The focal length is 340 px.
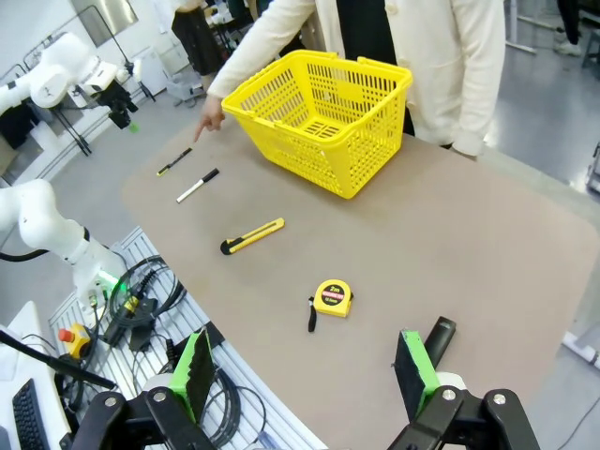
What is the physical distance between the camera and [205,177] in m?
0.867

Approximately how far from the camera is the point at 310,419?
456 mm

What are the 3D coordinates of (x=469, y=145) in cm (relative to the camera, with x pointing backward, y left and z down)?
(-69.3, -38.6, -19.8)

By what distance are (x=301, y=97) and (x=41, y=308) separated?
270.5cm

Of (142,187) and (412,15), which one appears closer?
(412,15)

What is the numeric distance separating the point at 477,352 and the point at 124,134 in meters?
4.087

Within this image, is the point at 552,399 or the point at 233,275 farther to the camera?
the point at 552,399

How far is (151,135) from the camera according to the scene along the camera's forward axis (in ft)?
10.592

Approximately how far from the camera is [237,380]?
67.5cm

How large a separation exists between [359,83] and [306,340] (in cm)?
54.0

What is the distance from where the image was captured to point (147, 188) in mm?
942

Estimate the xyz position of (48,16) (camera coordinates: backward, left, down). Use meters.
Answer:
(-2.641, 3.033, -2.604)

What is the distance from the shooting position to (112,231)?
2463 millimetres

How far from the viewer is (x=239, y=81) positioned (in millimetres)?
839

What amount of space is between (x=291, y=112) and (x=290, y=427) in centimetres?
72.5

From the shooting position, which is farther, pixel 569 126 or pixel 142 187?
pixel 569 126

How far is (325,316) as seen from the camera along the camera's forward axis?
552 millimetres

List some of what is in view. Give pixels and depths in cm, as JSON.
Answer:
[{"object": "stapler", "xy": [439, 333], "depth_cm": 44.1}]
